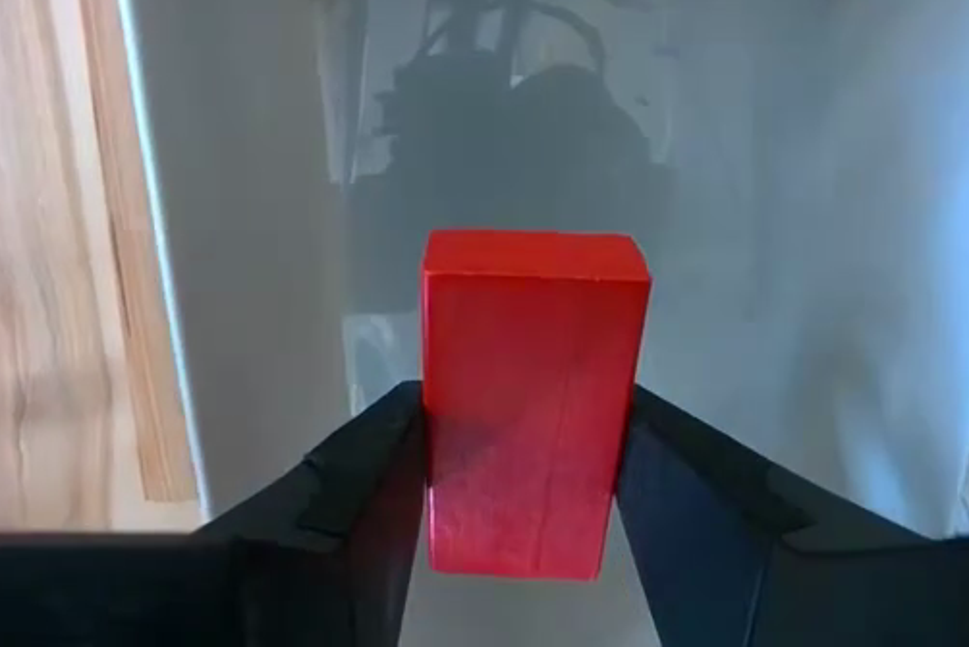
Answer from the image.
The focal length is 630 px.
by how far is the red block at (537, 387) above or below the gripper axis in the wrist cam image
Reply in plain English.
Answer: Should be 1.3 cm up.
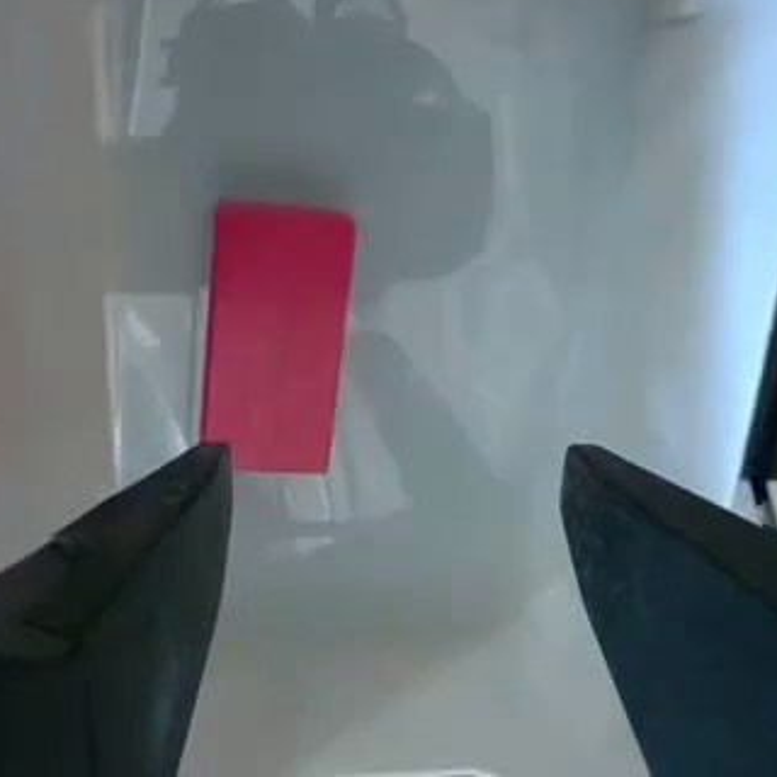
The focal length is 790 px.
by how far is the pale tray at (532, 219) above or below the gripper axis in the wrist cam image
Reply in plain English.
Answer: Should be 1.9 cm up.
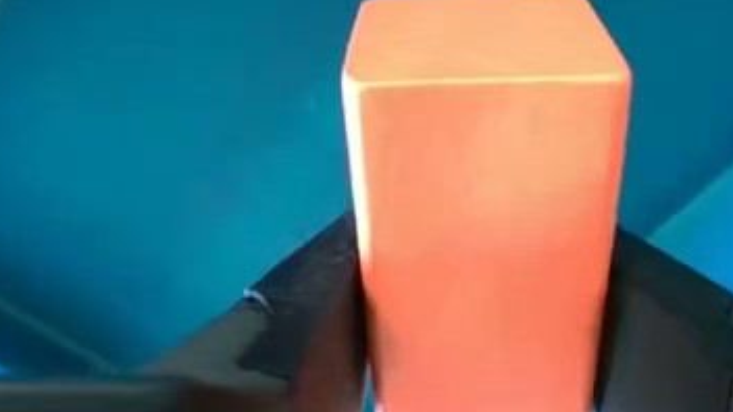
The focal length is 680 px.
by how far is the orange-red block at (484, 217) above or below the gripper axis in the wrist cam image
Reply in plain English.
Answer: Should be 1.9 cm up.
